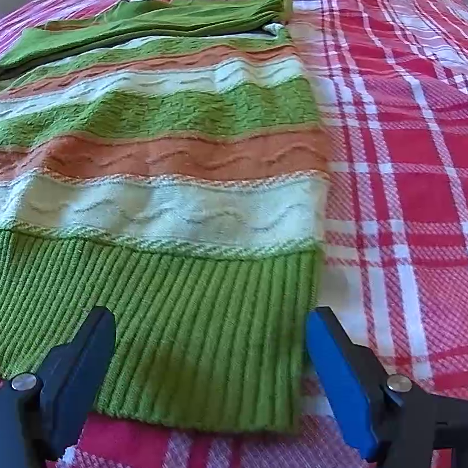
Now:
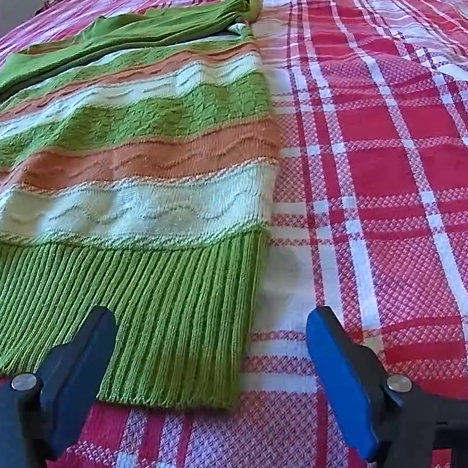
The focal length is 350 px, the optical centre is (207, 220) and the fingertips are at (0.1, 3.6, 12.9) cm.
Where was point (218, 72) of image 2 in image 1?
[261, 72]
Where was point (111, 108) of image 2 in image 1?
[144, 96]
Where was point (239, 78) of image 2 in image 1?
[284, 81]
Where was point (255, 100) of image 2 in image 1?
[304, 107]
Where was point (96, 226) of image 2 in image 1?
[130, 224]
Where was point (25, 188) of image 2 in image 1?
[48, 173]
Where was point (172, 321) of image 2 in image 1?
[223, 339]
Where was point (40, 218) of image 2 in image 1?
[63, 208]
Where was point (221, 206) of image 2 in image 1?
[271, 217]
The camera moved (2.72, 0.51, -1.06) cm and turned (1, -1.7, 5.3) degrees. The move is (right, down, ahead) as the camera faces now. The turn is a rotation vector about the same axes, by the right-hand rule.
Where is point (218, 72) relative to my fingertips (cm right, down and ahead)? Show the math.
In image 1: (261, 72)
Lens distortion: large, but it has little effect on this depth
With the camera's turn undone = (261, 72) rotated by (-1, 1.7, -5.3) degrees = (258, 74)
Disparity in x = 258 − 218 = 40 px
Pixels from centre = 258 − 207 = 51 px
Depth = (focal length × move right − pixels from centre × move ahead) / disparity = (350 × 2.72 − 51 × (-1.06)) / 40 = (952 − (-54.06)) / 40 = 1006.06 / 40 = 25.2 cm
Right of the camera ≈ 0.9 cm
Down from the camera ≈ -11.4 cm
Offset = (right, down, depth) − fingertips = (0.9, -11.4, 25.2) − (0.1, 3.6, 12.9) = (0.8, -15.0, 12.3) cm
Would the fingertips close on that exact spot? no
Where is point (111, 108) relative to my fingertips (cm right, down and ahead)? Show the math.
In image 1: (144, 96)
Lens distortion: too large to triangulate
Estimated depth ≈ 24.8 cm
Right of the camera ≈ -7.3 cm
Down from the camera ≈ -8.4 cm
Offset = (right, down, depth) − fingertips = (-7.3, -8.4, 24.8) − (0.1, 3.6, 12.9) = (-7.4, -12.0, 11.9) cm
Would the fingertips close on that exact spot? no
